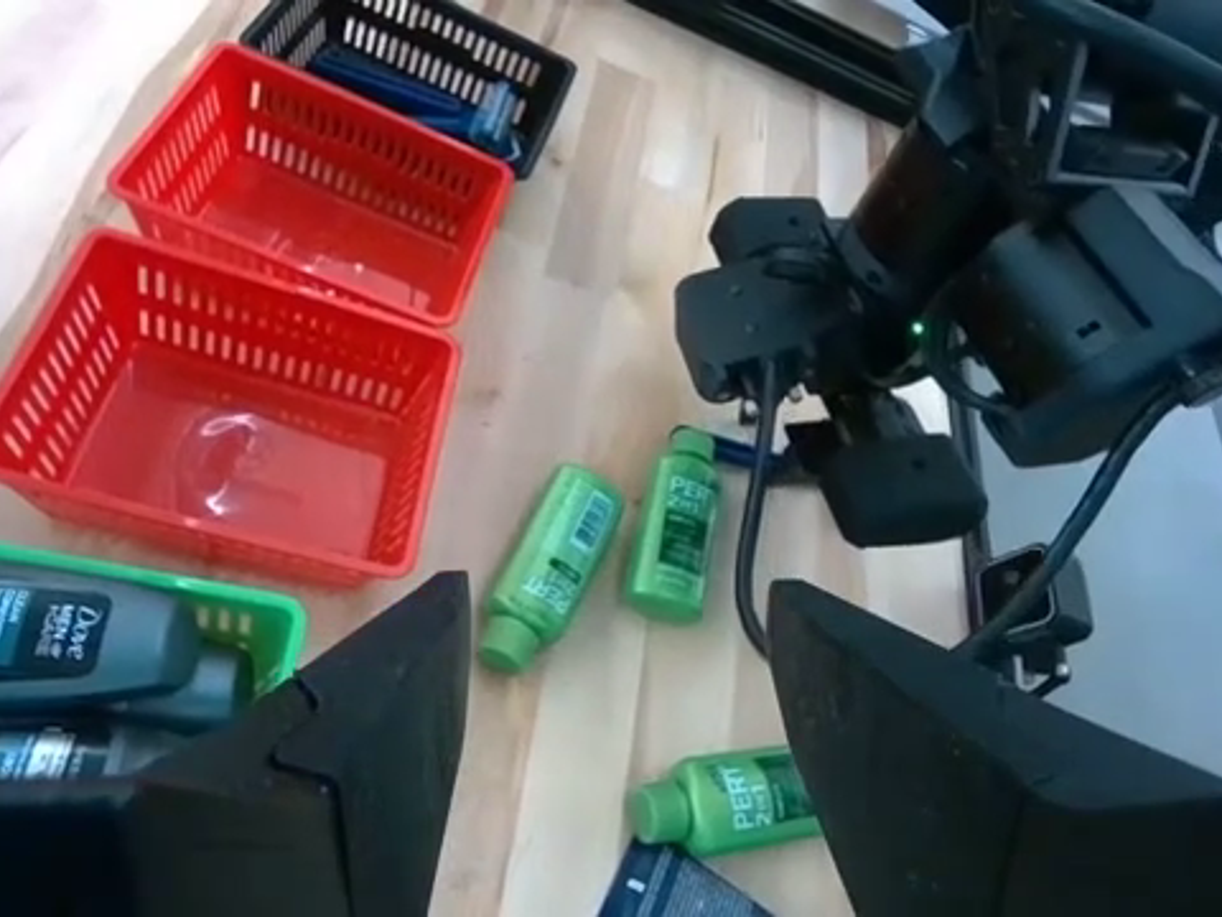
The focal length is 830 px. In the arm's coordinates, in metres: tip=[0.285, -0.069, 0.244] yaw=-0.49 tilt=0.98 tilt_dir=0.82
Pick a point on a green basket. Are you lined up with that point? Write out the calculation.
Green basket: at (253, 620)
Spot straight below the gripper: (332, 860)
Gap right in the image: about -0.044 m
Gap up in the image: about 0.065 m
Image right, in the arm's axes = (cos(yaw), sin(yaw)) = (cos(-0.49), sin(-0.49)) = (0.882, -0.471)
Image up, in the arm's axes = (-sin(yaw), cos(yaw)) = (0.471, 0.882)
Move = gap right * image right + gap up * image up = -0.044 * (0.882, -0.471) + 0.065 * (0.471, 0.882) = (-0.008, 0.078) m
Goal = tip + move = (0.285, -0.069) + (-0.008, 0.078) = (0.277, 0.009) m
Distance to move = sqrt((-0.008)^2 + 0.078^2) = 0.078 m
Lined up (within 0.02 m)? 0.078 >= 0.02, so no
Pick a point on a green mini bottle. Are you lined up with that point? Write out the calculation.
Green mini bottle: at (668, 574)
Spot straight below the gripper: (332, 860)
Gap right in the image: about 0.126 m
Gap up in the image: about 0.119 m
Image right, in the arm's axes = (cos(yaw), sin(yaw)) = (cos(-0.49), sin(-0.49)) = (0.882, -0.471)
Image up, in the arm's axes = (-sin(yaw), cos(yaw)) = (0.471, 0.882)
Move = gap right * image right + gap up * image up = 0.126 * (0.882, -0.471) + 0.119 * (0.471, 0.882) = (0.167, 0.046) m
Goal = tip + move = (0.285, -0.069) + (0.167, 0.046) = (0.452, -0.023) m
Distance to move = sqrt(0.167^2 + 0.046^2) = 0.173 m
Lined up (within 0.02 m)? 0.173 >= 0.02, so no
